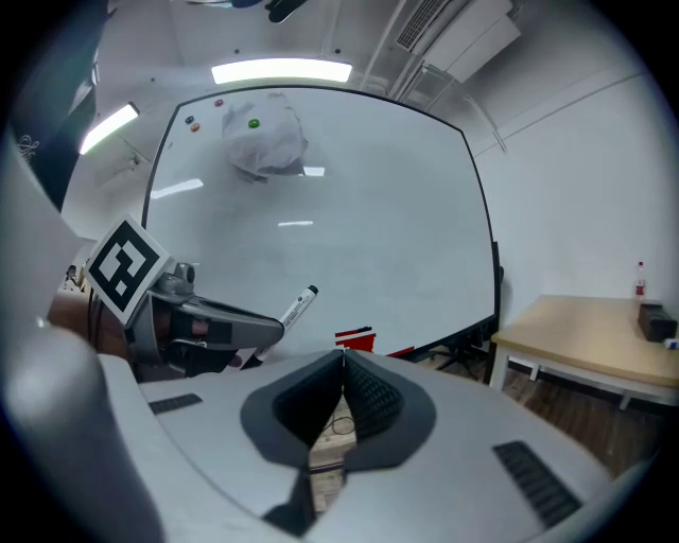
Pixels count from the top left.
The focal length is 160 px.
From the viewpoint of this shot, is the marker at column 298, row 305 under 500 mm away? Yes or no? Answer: Yes
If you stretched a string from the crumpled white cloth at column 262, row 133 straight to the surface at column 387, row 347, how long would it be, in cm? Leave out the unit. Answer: 68
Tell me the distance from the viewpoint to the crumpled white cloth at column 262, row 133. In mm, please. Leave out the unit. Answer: 323
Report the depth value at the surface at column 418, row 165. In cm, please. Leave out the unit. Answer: 45
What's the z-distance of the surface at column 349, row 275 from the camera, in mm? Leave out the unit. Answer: 386
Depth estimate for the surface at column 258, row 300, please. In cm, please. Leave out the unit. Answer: 33
